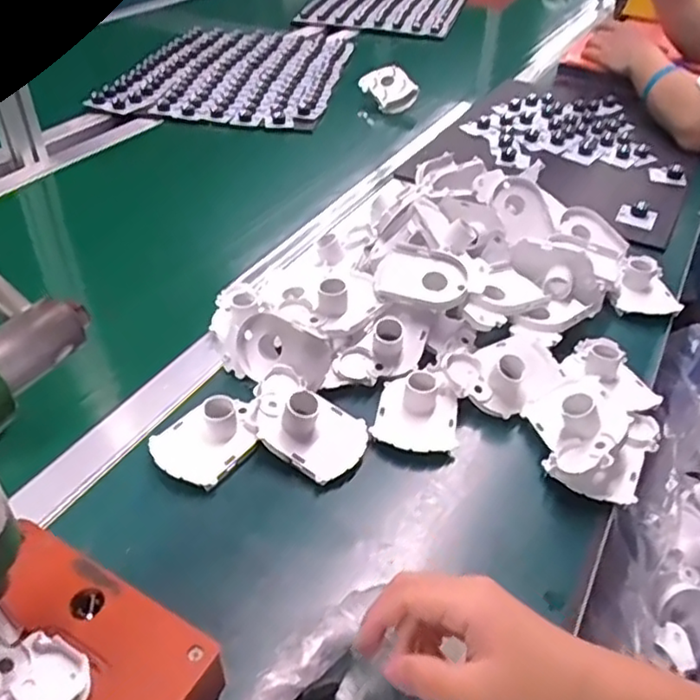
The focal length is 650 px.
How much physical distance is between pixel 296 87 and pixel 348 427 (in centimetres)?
73.0

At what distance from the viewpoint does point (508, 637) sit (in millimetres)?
322

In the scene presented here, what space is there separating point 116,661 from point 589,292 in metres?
0.526

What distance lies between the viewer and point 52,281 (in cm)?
95.4

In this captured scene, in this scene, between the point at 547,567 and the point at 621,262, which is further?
the point at 621,262

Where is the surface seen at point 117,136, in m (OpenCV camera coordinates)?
(-0.338, -0.310, 0.945)

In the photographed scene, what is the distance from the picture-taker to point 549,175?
3.087ft

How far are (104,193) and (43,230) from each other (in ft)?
0.328

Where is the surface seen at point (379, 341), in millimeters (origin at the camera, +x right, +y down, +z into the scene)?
(26, -7, 574)

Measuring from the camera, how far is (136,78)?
1056mm

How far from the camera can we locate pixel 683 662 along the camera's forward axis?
1.918ft

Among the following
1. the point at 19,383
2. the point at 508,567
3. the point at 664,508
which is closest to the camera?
the point at 19,383

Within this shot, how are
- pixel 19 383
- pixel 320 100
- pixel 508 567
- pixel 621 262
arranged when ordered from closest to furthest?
pixel 19 383 < pixel 508 567 < pixel 621 262 < pixel 320 100

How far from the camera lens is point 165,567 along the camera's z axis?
447 millimetres

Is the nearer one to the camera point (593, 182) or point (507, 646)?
point (507, 646)

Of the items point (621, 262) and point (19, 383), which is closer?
point (19, 383)

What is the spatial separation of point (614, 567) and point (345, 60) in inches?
38.41

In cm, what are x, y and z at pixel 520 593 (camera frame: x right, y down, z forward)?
(11.3, 16.2, 43.3)

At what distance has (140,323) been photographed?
1.017 metres

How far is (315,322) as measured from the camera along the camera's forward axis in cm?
57.3

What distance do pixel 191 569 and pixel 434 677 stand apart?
199 millimetres

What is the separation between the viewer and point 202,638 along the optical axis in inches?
13.15

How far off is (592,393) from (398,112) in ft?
2.167
